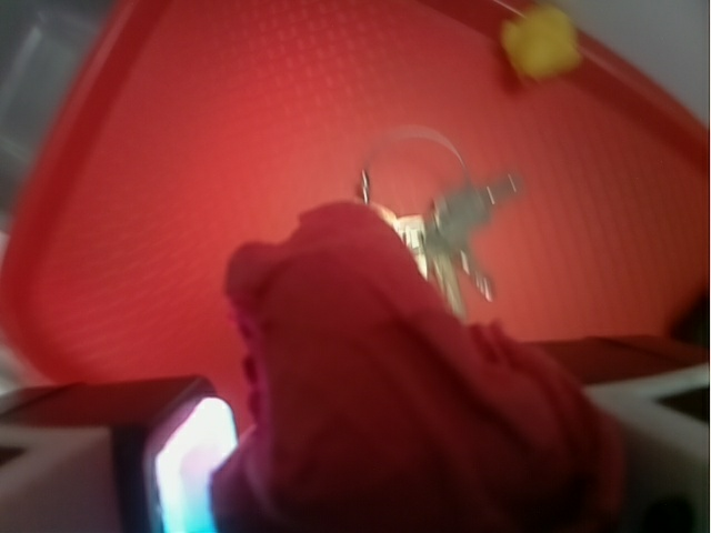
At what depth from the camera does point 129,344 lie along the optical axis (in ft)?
0.653

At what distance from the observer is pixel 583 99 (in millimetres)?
190

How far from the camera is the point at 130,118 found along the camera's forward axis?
0.195 metres

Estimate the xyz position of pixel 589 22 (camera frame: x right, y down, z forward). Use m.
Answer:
(0.141, -0.140, 0.186)

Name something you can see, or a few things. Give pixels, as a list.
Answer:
- red paper [411, 412]

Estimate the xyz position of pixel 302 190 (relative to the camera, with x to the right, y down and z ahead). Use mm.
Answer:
(-19, -43, 195)

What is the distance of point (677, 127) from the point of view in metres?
0.188

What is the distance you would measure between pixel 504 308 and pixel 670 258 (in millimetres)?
103

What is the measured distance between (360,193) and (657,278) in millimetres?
174

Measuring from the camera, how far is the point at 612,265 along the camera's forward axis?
19.2cm

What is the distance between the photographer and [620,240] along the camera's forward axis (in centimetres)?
19.2

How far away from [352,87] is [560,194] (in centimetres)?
12.6

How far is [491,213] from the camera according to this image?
0.634ft

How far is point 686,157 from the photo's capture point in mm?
190

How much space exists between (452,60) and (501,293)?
128mm
